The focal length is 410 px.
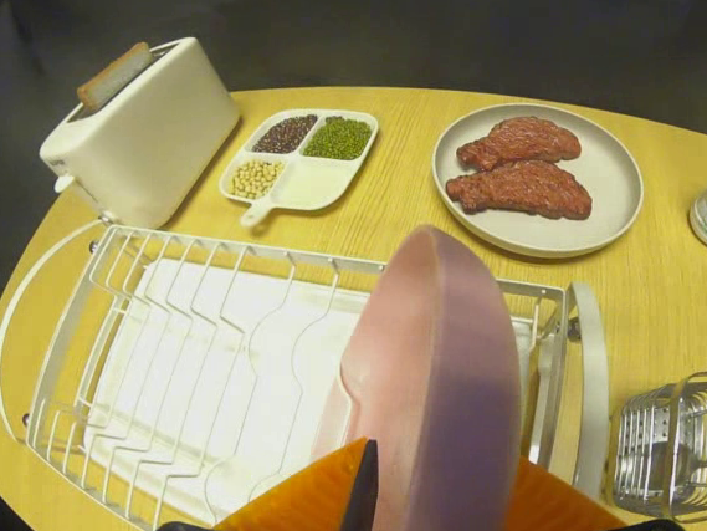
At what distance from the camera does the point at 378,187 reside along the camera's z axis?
380 mm

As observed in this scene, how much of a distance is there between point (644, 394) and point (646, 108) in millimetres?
410

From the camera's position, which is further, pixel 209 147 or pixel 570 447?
pixel 209 147

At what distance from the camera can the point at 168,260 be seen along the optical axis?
38.2cm

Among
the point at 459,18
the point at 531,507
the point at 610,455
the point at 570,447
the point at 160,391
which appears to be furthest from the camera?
the point at 459,18

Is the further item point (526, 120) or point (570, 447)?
point (526, 120)

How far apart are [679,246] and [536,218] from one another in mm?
137

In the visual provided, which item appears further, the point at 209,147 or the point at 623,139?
the point at 209,147

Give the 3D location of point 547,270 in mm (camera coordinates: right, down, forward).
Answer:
(151, 4, 294)

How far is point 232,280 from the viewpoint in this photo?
0.34 meters

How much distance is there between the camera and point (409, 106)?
453 mm

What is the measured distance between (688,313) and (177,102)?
1.782 ft

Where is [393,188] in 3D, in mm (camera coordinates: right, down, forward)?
(36, -83, 375)

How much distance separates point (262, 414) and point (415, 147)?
1.059 ft

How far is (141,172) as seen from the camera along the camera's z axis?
0.37 metres

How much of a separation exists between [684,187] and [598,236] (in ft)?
0.49

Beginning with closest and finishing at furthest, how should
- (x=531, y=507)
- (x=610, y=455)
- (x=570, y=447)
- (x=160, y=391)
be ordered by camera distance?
(x=531, y=507), (x=610, y=455), (x=570, y=447), (x=160, y=391)

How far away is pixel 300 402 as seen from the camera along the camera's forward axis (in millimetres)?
271

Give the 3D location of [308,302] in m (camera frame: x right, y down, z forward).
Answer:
(-0.036, 0.033, 0.319)

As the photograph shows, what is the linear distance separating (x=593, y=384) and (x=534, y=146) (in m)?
0.30

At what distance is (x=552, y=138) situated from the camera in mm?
347

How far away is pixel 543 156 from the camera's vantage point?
0.34m

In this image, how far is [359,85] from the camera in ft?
1.68
